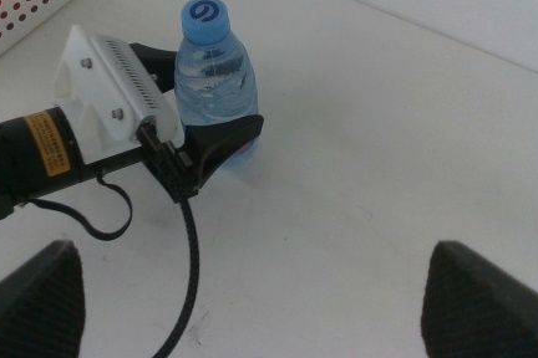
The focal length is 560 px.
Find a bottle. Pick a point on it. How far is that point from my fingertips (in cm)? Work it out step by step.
Where the fingertips would meet: at (249, 288), depth ~ 11.9 cm
Bottle: at (217, 78), depth ~ 39.7 cm
Forward = object depth - fingertip depth = 39.7 - 11.9 = 27.8 cm
Right of the fingertips ~ -0.6 cm
Down from the fingertips ~ -7.3 cm
Distance = sqrt(forward**2 + right**2 + down**2) = sqrt(27.8**2 + (-0.6)**2 + (-7.3)**2) = 28.7 cm
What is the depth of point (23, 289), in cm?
9.3
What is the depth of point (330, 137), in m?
0.501
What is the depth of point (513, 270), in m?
0.426
